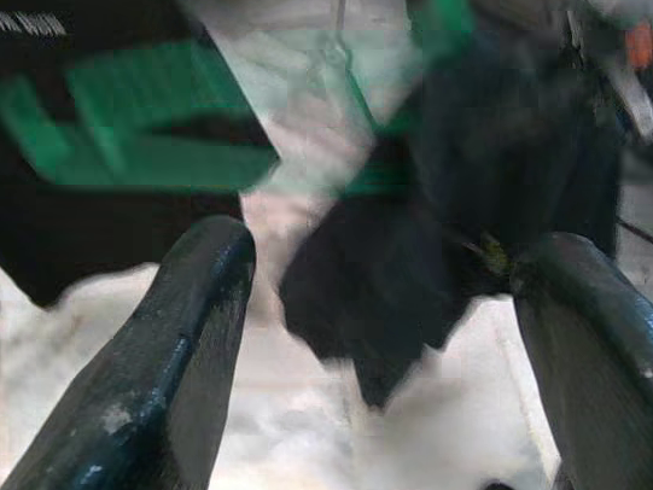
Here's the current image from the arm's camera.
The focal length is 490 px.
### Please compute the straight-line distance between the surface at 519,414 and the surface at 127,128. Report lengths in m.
0.763 meters

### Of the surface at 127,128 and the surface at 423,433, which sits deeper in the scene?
the surface at 423,433

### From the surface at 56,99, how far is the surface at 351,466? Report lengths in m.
0.670 meters

